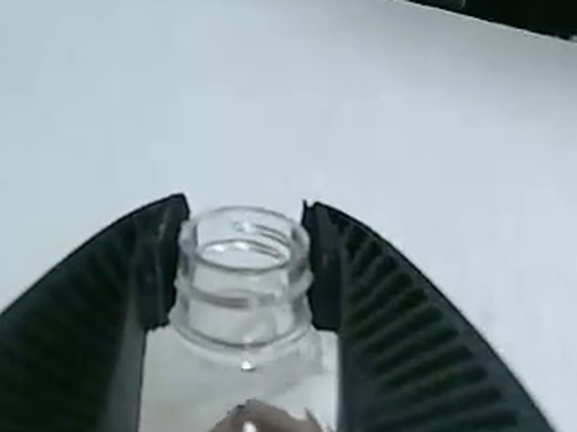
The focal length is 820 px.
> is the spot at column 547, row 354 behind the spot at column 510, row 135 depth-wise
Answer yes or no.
No.
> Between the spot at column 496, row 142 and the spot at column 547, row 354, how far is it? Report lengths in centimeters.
Approximately 11.6 centimeters.
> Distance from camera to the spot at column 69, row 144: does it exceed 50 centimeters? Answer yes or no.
No.
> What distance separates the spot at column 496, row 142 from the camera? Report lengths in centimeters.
Approximately 35.1 centimeters.
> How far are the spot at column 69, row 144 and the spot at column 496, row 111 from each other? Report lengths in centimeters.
Approximately 19.2 centimeters.
